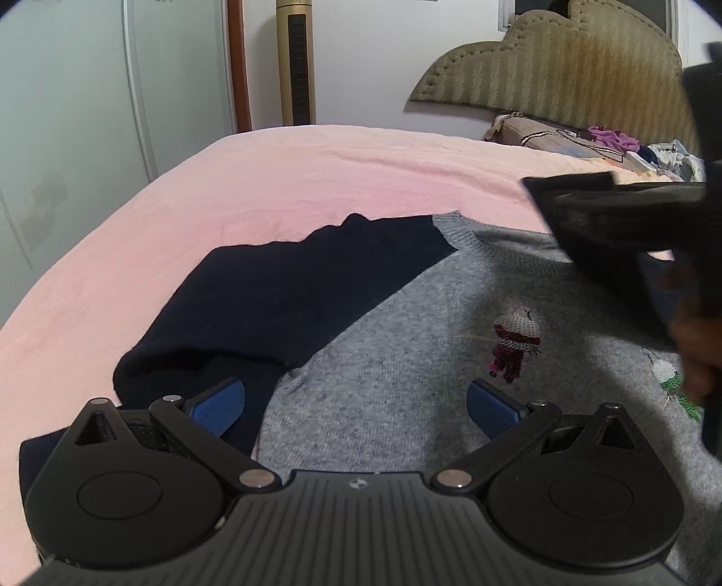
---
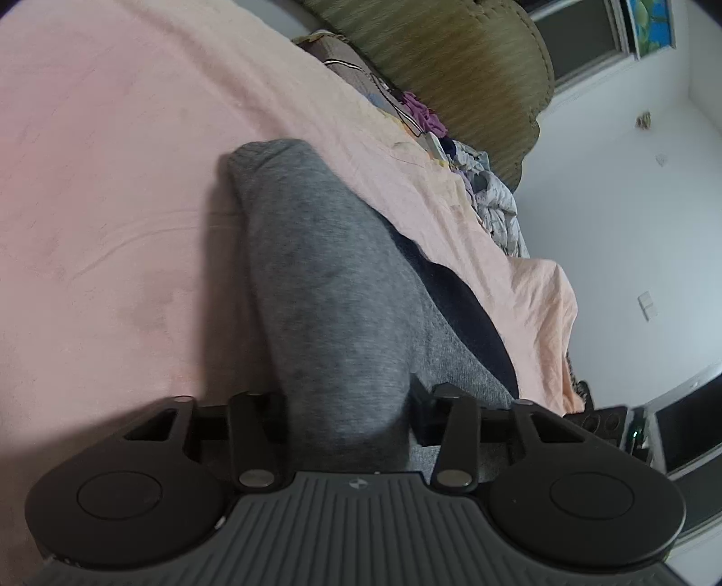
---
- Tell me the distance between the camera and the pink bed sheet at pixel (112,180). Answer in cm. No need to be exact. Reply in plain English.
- I'd estimate 12 cm.
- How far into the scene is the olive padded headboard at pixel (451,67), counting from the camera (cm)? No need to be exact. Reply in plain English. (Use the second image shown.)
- About 120 cm.
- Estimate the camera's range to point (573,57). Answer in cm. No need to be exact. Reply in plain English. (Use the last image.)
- It's 120 cm away.
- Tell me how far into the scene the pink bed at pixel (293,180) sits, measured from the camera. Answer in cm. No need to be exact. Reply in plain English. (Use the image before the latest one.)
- It's 39 cm away.
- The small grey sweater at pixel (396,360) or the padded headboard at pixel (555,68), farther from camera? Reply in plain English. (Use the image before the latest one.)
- The padded headboard is the more distant one.
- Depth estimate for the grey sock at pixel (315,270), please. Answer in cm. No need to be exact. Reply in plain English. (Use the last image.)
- It's roughly 12 cm from the lens.
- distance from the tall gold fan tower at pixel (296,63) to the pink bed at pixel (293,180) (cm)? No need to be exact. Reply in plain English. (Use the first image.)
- Estimated: 96 cm.
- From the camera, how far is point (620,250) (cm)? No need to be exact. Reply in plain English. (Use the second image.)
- It's roughly 169 cm from the lens.
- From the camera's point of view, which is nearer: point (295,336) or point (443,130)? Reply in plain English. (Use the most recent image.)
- That's point (295,336).
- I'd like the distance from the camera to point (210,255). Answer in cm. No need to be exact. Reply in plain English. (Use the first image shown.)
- Close to 26 cm.
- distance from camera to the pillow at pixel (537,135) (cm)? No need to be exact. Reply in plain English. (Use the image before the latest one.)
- It's about 96 cm away.
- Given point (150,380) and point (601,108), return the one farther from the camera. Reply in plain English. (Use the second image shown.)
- Probably point (601,108).
